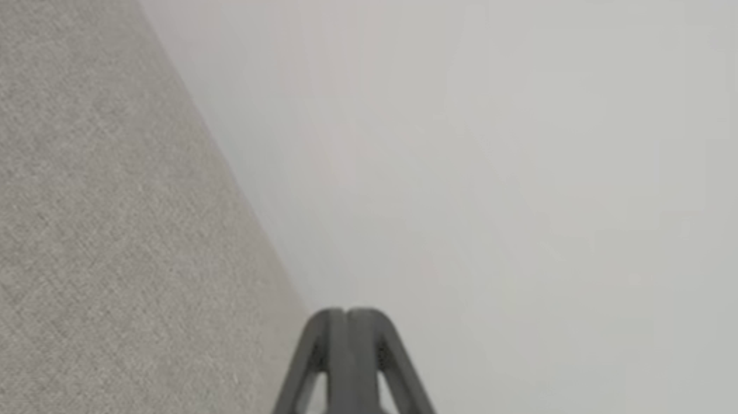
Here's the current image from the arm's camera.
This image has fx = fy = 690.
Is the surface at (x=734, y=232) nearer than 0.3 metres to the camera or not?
No

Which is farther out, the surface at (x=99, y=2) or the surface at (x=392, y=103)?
The surface at (x=392, y=103)

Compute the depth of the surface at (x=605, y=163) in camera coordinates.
0.597 metres

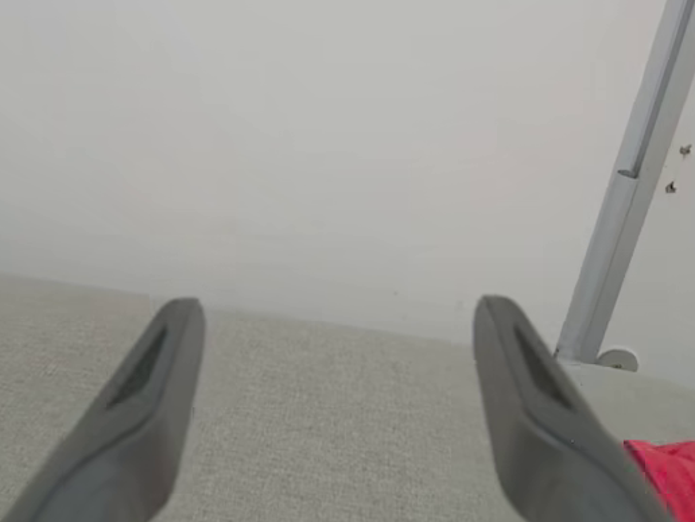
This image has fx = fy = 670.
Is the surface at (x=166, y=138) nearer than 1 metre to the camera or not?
Yes

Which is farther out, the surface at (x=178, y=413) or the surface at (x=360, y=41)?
The surface at (x=360, y=41)

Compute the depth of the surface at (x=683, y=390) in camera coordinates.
0.465 metres

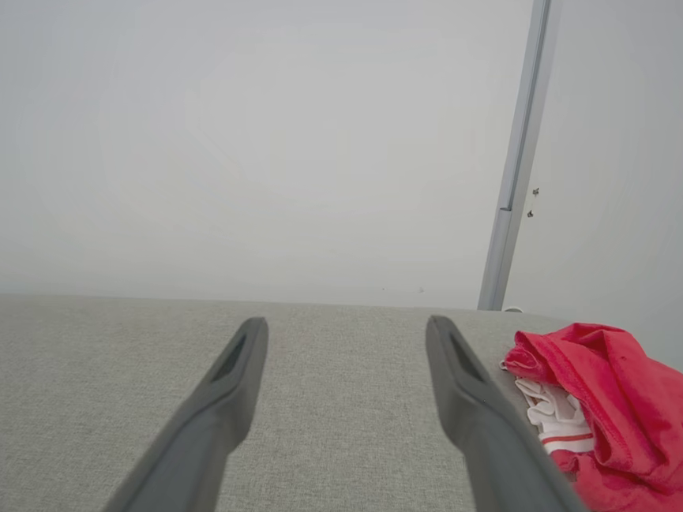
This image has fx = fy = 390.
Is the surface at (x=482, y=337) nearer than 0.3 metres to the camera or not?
No

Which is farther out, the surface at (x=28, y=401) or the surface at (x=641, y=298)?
The surface at (x=641, y=298)

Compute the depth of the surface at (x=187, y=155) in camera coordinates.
0.578 metres

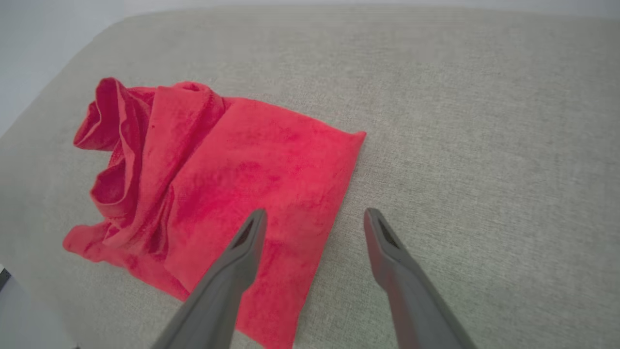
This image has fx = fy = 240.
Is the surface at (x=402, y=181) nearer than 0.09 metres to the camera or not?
No

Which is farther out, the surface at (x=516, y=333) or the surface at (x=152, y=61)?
The surface at (x=152, y=61)

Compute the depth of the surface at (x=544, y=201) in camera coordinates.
0.150 metres

